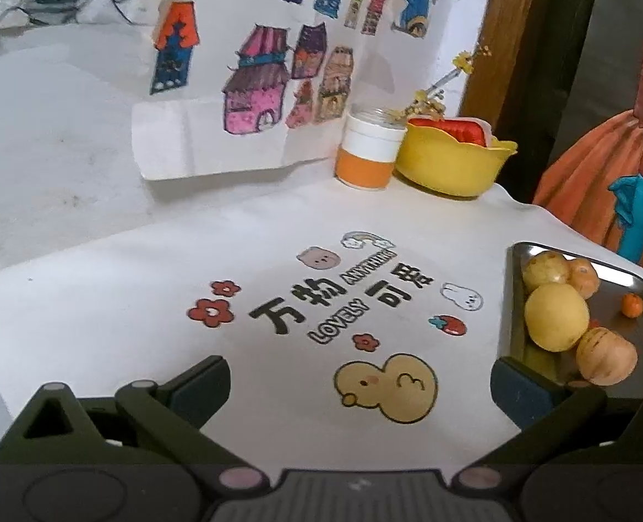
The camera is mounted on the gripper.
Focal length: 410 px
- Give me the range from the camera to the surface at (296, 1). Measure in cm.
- roughly 34.5 centimeters
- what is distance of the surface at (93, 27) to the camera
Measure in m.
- roughly 0.225 meters
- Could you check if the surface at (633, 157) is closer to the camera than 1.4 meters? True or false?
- true
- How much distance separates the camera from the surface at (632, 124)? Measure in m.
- roughly 0.658 meters
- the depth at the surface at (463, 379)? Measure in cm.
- roughly 25.2 centimeters
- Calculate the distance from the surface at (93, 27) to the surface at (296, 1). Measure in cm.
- roughly 20.4 centimeters
